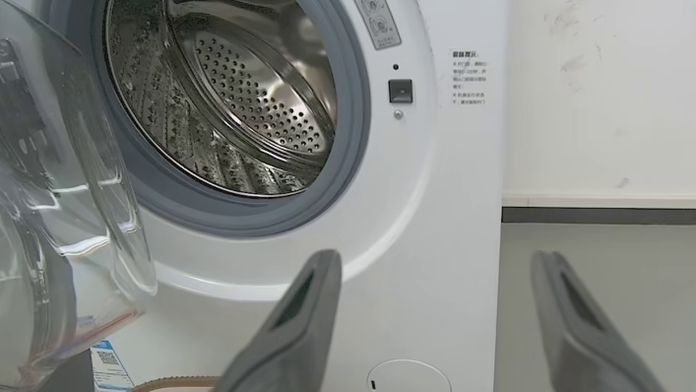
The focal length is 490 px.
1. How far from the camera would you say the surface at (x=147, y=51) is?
~830 millimeters.
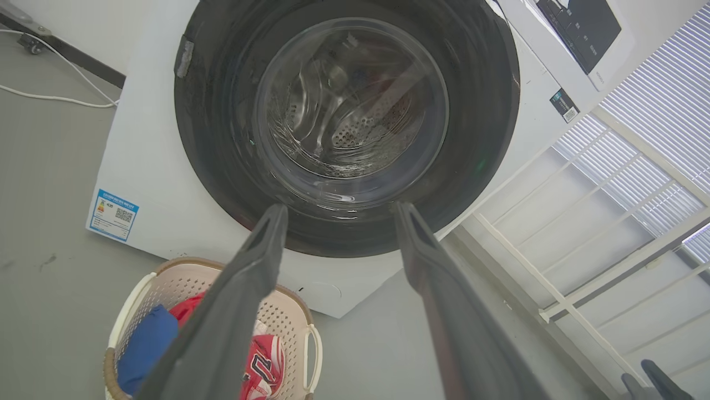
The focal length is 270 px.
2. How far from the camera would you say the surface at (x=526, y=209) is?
~2143 millimeters.
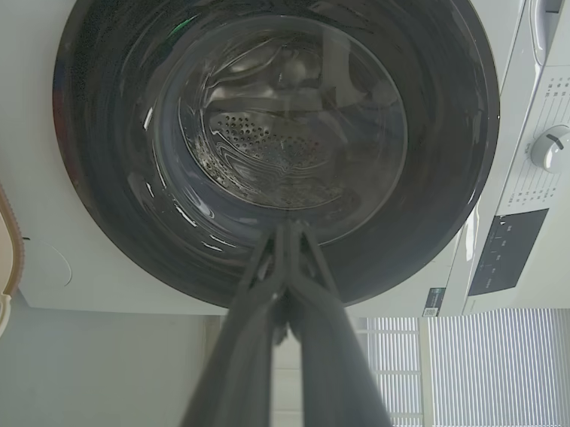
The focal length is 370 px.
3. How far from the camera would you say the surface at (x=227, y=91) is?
~465 millimeters.
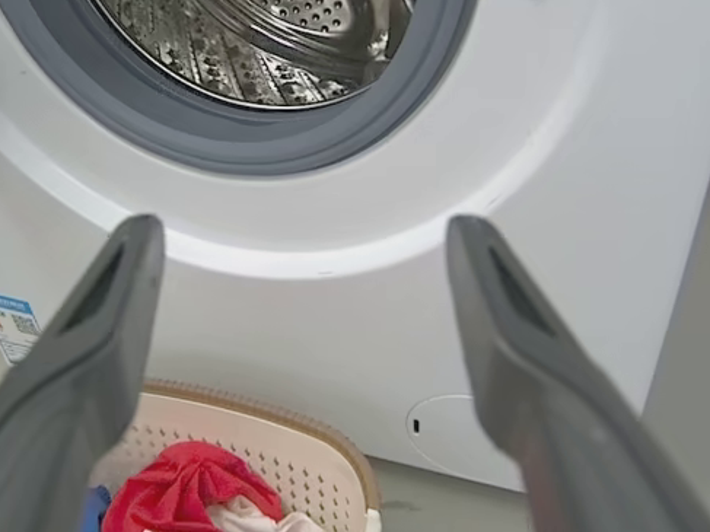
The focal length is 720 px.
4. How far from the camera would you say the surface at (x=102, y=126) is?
~524 millimeters.
